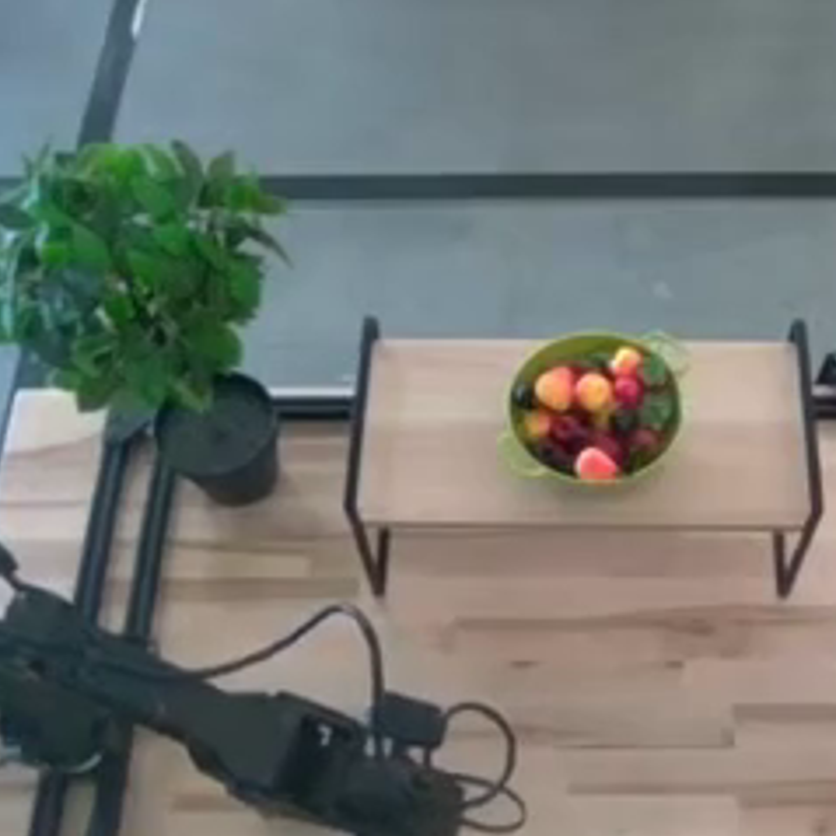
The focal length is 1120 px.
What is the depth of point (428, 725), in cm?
93.6
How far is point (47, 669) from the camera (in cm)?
67.6
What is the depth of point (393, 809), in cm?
78.7
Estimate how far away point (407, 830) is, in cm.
78.5
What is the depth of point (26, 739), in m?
0.89
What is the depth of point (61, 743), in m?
0.88
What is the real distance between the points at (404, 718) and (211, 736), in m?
0.22
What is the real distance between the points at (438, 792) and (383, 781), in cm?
4.8
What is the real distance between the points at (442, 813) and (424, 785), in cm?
3.4
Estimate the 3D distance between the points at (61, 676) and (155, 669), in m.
0.06
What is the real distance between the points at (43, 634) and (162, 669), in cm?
8.0
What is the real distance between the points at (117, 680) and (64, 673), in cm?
3.3
